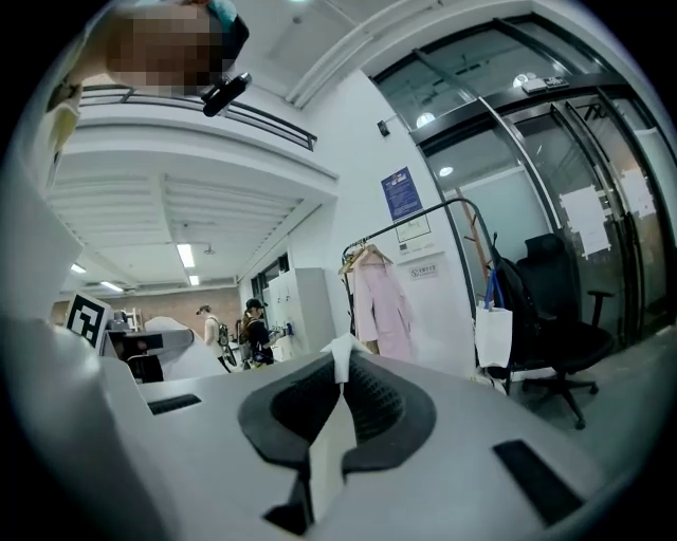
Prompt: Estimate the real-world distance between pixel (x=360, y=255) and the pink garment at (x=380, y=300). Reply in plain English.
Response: About 33.7 cm apart.

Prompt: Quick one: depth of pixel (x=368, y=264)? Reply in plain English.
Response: Estimated at 105.4 cm.

